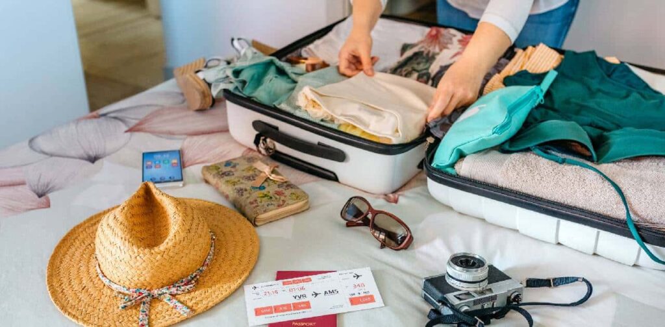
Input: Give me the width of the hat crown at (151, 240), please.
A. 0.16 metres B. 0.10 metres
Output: A.
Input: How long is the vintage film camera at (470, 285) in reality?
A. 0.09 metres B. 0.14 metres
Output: B.
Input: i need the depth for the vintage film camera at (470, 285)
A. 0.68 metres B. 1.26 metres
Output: B.
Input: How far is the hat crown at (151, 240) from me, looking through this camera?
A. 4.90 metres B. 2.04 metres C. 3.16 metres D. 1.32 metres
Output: D.
